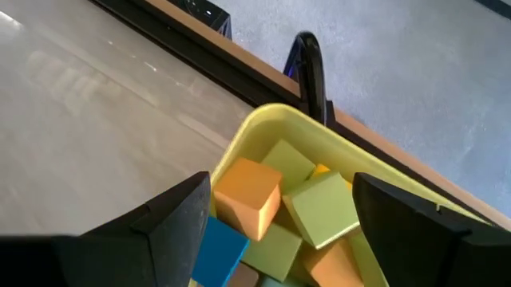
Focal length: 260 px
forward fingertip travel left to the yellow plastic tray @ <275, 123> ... 52 millimeters.
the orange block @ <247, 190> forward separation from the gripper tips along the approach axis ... 25 millimeters.
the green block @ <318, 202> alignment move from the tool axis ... 22 millimeters right / 19 millimeters down.
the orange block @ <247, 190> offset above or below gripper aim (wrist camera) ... 15 millimeters down.
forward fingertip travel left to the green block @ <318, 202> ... 18 millimeters.
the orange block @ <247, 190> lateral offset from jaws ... 14 millimeters left.
